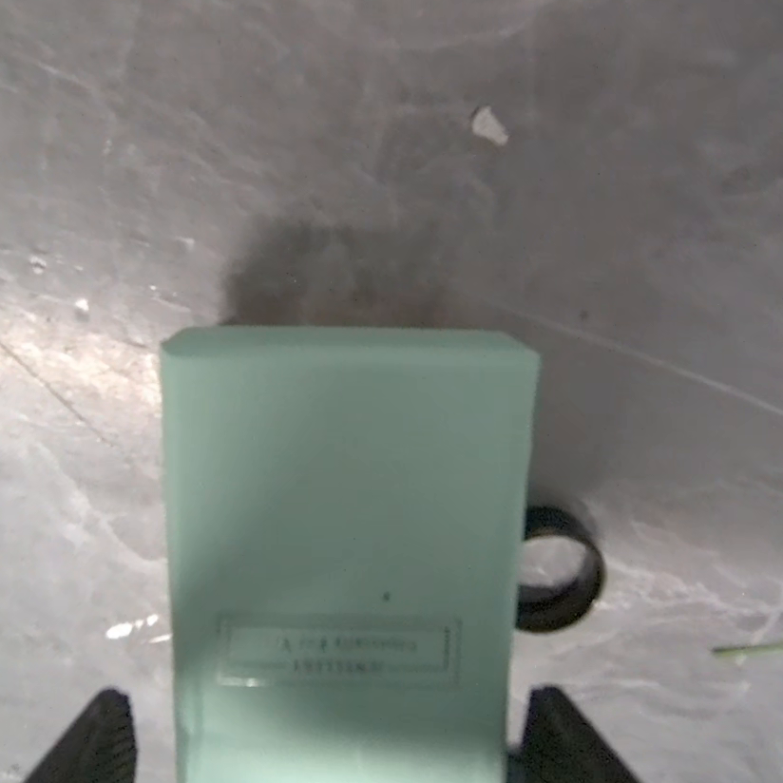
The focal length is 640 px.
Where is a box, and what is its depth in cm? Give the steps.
Location: (343, 495)
Endpoints: (170, 607), (515, 614)
Apparent span = sqrt((515 - 170)**2 + (614 - 607)**2) = 345 px
Physical span ~ 4.8 cm
Distance from the camera = focal length * physical span / apparent span = 640 * 4.8 / 345 = 8.9 cm
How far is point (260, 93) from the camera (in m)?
0.097
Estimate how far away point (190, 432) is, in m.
0.086
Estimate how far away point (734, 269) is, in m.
0.106
